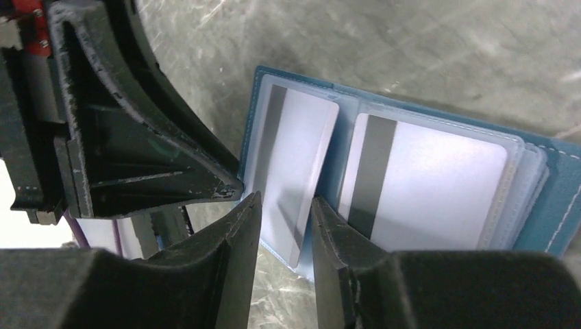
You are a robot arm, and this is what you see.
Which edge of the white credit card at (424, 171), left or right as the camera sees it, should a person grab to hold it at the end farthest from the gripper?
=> right
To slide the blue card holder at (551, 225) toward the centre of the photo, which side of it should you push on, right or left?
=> right
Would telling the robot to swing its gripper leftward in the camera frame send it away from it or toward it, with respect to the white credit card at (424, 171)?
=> away from it
